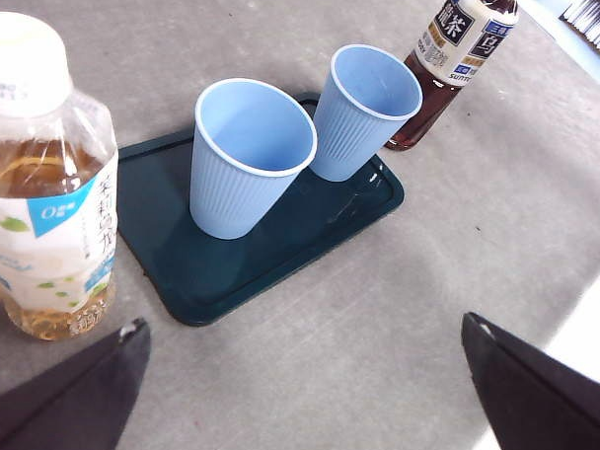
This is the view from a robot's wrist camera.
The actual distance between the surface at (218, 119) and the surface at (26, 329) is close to 18.3 cm.
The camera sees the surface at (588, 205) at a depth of 58.8 cm.
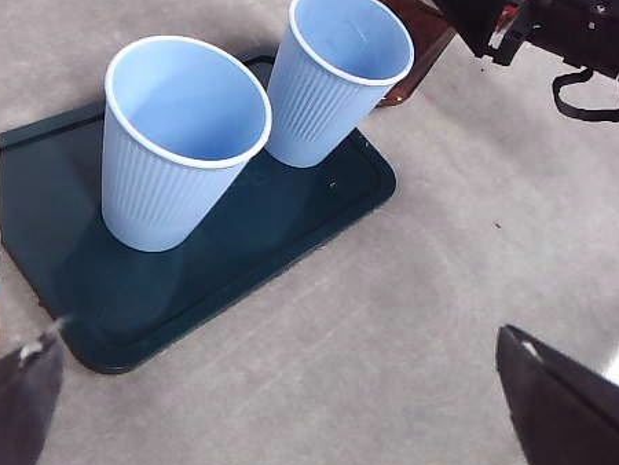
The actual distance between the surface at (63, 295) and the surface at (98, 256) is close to 3.0 cm.
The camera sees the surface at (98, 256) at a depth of 35.9 cm.
